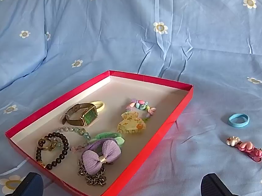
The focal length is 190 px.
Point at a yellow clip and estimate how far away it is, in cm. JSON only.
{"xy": [131, 123], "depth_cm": 27.3}
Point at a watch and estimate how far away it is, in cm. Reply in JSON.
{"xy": [83, 116], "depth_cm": 30.2}
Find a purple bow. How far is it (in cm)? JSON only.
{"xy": [102, 156], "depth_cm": 21.7}
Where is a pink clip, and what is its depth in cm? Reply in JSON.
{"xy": [245, 148], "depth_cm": 20.9}
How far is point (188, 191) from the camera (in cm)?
17.4
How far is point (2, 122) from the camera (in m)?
0.404
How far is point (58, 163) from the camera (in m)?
0.242
